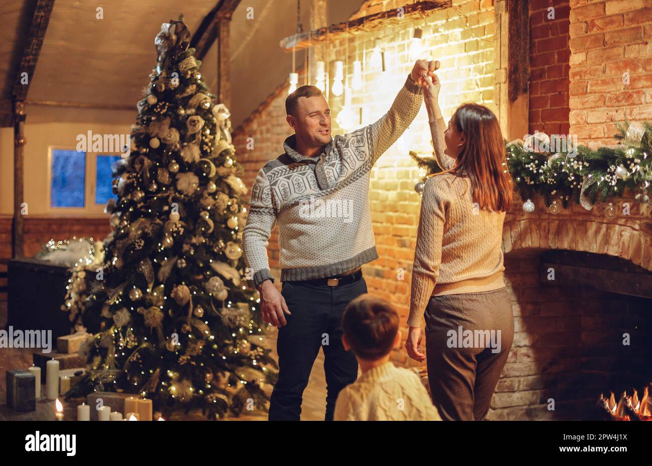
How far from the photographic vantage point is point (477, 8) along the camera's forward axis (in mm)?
4934

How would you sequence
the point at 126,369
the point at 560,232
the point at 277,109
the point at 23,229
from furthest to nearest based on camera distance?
the point at 23,229
the point at 277,109
the point at 126,369
the point at 560,232

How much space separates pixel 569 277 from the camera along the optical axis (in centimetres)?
419

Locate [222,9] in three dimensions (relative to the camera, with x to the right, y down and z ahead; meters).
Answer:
(-1.20, -2.61, 8.89)

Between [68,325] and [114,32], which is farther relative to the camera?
[114,32]

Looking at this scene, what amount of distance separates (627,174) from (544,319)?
1.40 meters

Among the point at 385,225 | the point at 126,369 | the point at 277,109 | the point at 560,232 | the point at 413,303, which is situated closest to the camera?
the point at 413,303

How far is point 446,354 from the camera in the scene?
7.89 ft

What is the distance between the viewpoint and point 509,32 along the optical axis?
173 inches

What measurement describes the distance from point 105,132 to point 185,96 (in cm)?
650

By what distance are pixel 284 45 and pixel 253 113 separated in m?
2.05

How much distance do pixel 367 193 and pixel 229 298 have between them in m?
1.99

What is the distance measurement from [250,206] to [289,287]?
0.36 m

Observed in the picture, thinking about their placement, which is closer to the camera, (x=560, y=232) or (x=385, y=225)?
(x=560, y=232)

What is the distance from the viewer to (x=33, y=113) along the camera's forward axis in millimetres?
10148

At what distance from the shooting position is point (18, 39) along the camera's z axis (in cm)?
876

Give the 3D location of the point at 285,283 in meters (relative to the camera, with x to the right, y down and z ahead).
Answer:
(-0.15, 0.18, 2.78)

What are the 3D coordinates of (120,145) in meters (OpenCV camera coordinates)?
(-2.82, -1.20, 10.45)

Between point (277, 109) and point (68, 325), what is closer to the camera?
point (68, 325)

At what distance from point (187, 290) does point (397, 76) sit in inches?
92.3

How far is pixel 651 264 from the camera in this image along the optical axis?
333 cm

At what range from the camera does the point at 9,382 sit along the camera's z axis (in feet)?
15.8

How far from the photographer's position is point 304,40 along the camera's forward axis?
6.30m
